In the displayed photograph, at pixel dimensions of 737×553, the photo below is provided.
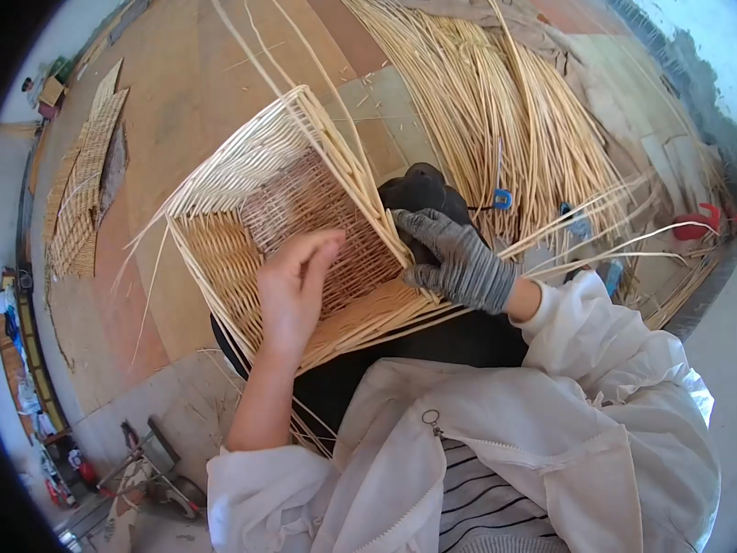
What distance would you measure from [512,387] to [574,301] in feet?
0.350

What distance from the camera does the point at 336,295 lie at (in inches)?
19.07

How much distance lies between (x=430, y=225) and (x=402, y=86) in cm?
82.4

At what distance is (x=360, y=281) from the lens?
1.559ft

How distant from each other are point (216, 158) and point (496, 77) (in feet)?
2.966

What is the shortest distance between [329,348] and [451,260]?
17.2 centimetres

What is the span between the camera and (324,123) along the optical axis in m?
0.260

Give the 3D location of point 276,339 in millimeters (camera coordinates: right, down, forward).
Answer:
(-87, 58, 250)

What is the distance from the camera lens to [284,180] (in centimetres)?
44.9

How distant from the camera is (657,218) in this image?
0.680 metres

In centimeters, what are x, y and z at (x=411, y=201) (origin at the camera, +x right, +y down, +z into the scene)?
(5.1, -9.2, 33.5)

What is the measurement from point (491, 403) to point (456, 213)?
0.715 ft

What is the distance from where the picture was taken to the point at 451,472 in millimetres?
215

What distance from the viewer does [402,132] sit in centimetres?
81.8

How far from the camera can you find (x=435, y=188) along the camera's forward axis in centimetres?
32.4

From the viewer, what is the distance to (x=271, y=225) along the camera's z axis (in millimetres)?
473

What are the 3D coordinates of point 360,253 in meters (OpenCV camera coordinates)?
(-0.013, -0.039, 0.468)

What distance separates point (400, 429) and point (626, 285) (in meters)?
0.993
